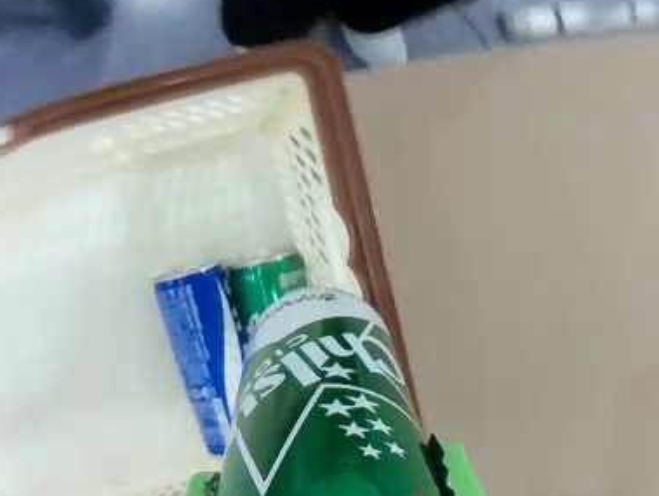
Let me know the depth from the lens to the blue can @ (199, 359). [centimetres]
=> About 40.8 centimeters.
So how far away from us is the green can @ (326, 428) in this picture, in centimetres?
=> The green can @ (326, 428) sits about 12.1 centimeters away.
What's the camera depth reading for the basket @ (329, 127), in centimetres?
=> 26.9 centimeters or so.
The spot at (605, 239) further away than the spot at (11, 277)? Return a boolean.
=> true
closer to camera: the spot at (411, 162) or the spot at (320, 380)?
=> The spot at (320, 380) is closest.
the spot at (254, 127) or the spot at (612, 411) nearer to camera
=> The closer one is the spot at (254, 127).
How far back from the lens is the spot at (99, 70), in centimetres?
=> Roughly 126.1 centimeters.
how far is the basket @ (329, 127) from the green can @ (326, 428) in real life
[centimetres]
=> Straight line: 17.2 centimeters.
